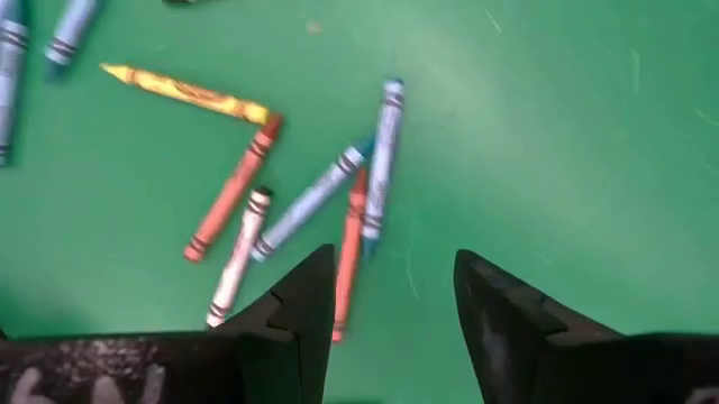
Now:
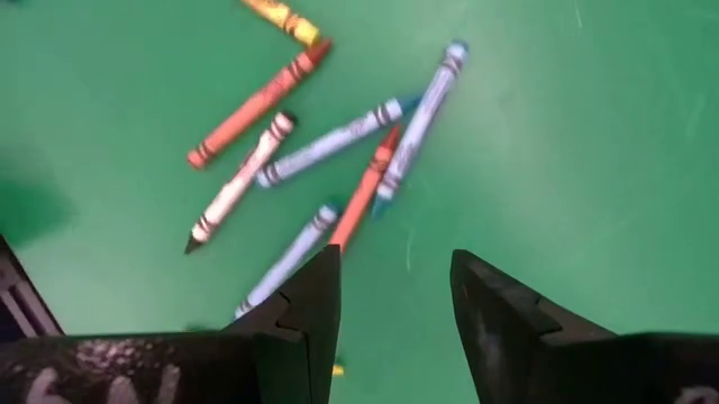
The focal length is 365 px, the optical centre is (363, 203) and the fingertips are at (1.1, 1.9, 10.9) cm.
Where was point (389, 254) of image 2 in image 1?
[393, 289]
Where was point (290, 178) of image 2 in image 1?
[281, 247]
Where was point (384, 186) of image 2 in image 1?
[368, 228]
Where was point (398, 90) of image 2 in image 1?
[352, 137]
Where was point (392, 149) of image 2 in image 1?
[364, 192]
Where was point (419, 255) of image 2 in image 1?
[421, 282]
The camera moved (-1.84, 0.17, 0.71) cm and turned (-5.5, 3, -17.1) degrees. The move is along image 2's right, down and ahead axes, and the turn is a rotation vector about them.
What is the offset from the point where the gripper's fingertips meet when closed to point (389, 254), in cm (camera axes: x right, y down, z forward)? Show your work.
Match in image 1: (393, 289)
Lens distortion: small
Corrected for the turn = (393, 289) rotated by (5.5, -3, 17.1) degrees = (353, 255)
Disparity in x = 353 - 389 = -36 px
Pixels from centre = 353 - 363 = -10 px
Depth = (focal length * move right - pixels from centre * move ahead) / disparity = (365 * (-1.84) - (-10) * 0.71) / (-36) = (-671.6 - (-7.1)) / (-36) = -664.5 / (-36) = 18.5 cm
Right of the camera = (x - centre x) * depth / focal length = (389 - 363) * 18.5 / 365 = 1.3 cm
Down from the camera = (y - centre y) * depth / focal length = (254 - 203) * 18.5 / 365 = 2.6 cm
From the fingertips = (right, down, depth) - fingertips = (1.3, 2.6, 18.5) - (1.1, 1.9, 10.9) = (0.2, 0.7, 7.6) cm
Would closing now pinch that exact spot? no
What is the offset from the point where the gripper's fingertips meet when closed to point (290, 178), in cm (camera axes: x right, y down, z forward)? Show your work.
Match in image 1: (281, 247)
Lens distortion: small
Corrected for the turn = (281, 247) rotated by (5.5, -3, 17.1) degrees = (257, 184)
Disparity in x = 257 - 290 = -33 px
Pixels from centre = 257 - 363 = -106 px
Depth = (focal length * move right - pixels from centre * move ahead) / disparity = (365 * (-1.84) - (-106) * 0.71) / (-33) = (-671.6 - (-75.26)) / (-33) = -596.34 / (-33) = 18.1 cm
Right of the camera = (x - centre x) * depth / focal length = (290 - 363) * 18.1 / 365 = -3.6 cm
Down from the camera = (y - centre y) * depth / focal length = (178 - 203) * 18.1 / 365 = -1.2 cm
From the fingertips = (right, down, depth) - fingertips = (-3.6, -1.2, 18.1) - (1.1, 1.9, 10.9) = (-4.7, -3.1, 7.2) cm
Would closing now pinch that exact spot? no
